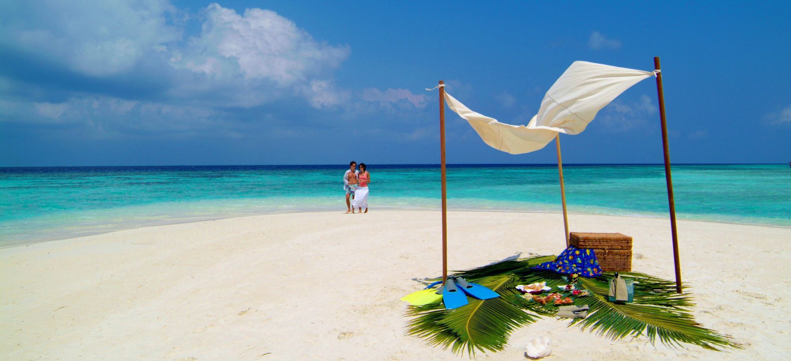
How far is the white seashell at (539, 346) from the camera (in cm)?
290.2
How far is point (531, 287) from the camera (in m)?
4.105
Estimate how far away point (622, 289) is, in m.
3.734
